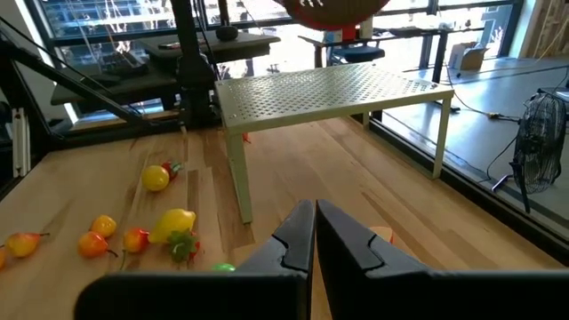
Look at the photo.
Give the depth of the surface at 91,20 relative to the camera. In cm, please. Format: JSON
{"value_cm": 307.4}
So how much further back is the surface at 196,133 than the surface at 331,175, then (cm)? Format: JSON
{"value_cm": 19.8}
At what distance from the camera does the surface at 300,194 appear (cm)? Format: JSON
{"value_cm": 46.5}
